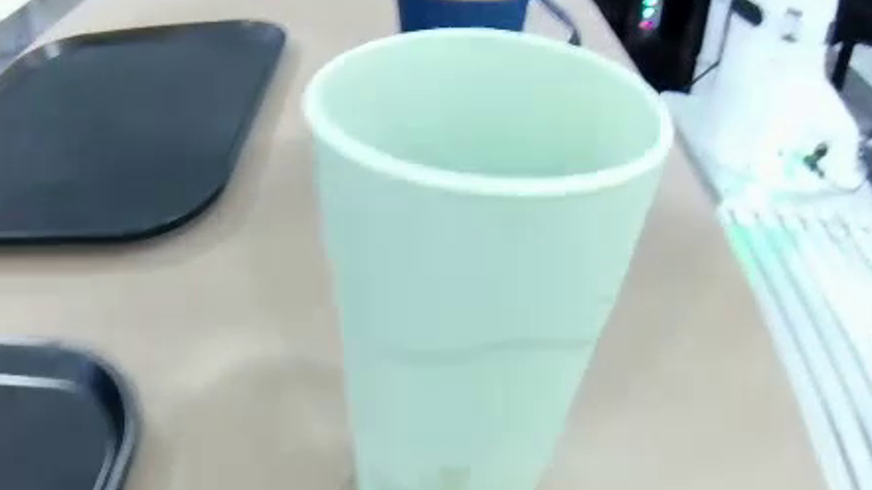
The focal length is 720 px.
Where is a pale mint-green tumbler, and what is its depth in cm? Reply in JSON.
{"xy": [487, 161], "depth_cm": 21.1}
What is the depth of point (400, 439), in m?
0.20
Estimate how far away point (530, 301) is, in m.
0.15
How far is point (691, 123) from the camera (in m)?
0.72
